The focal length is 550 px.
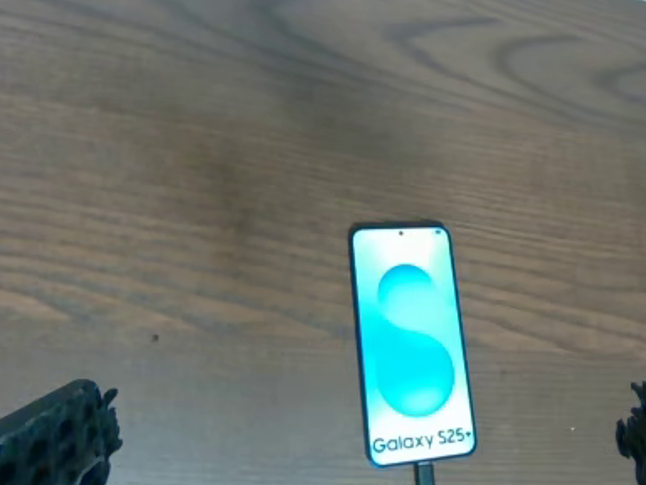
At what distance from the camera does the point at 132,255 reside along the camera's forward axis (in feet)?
1.174

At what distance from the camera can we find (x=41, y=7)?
38.6cm

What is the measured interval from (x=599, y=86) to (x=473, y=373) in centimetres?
28.8

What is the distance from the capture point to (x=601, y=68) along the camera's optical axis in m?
0.476

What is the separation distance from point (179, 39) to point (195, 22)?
0.020 m

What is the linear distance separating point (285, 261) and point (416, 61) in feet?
0.654

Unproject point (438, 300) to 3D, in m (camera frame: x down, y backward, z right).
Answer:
(0.040, -0.380, 0.081)

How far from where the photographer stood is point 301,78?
0.413 meters

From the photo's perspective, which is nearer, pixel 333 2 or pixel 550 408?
pixel 550 408

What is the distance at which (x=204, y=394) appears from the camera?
34.6 centimetres

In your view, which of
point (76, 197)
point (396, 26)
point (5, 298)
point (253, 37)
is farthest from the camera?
point (396, 26)

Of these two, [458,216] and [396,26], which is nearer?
[458,216]

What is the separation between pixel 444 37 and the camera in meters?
0.449

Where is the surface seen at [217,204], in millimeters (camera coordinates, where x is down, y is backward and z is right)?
(-26, -376, -70)

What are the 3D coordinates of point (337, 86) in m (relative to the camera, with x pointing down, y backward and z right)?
(-0.120, -0.416, 0.012)

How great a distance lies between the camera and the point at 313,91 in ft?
1.351

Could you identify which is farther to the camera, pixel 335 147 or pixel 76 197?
pixel 335 147

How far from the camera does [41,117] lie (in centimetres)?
36.8

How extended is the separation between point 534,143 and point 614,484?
0.264 metres

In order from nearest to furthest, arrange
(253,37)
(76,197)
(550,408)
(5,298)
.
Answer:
(5,298) → (76,197) → (550,408) → (253,37)

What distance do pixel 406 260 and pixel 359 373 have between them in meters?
0.083

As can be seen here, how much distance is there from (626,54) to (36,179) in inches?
19.85

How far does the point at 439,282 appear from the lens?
1.259 ft
